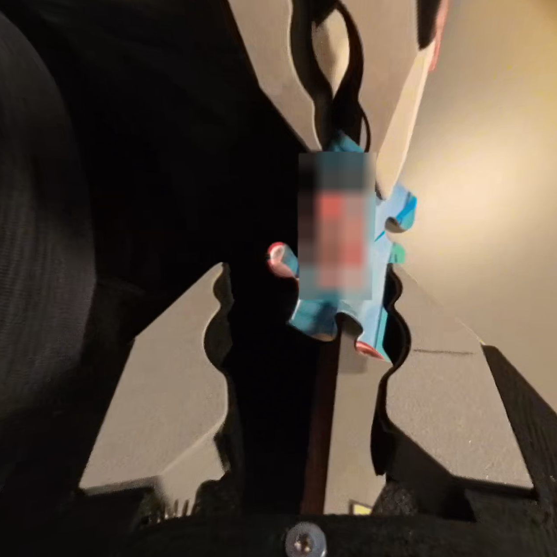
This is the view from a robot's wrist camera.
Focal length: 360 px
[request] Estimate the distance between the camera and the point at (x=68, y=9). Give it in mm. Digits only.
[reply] 260
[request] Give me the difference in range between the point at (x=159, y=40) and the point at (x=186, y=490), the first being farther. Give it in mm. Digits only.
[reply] 195
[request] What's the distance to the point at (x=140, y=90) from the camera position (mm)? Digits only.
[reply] 241
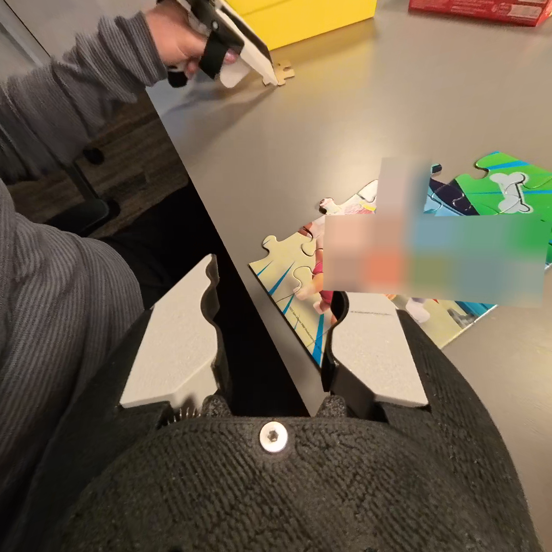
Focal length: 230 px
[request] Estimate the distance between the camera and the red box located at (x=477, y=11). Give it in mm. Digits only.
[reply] 300
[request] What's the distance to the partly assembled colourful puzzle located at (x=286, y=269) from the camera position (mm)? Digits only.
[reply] 191
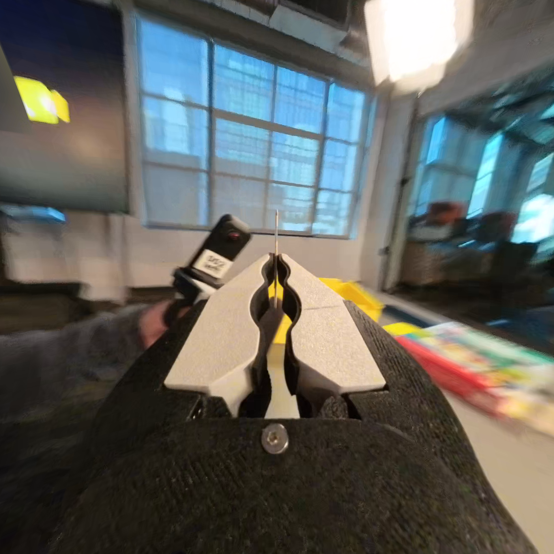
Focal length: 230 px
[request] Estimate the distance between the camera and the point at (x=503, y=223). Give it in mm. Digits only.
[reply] 3951
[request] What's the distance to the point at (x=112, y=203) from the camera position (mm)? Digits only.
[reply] 1275
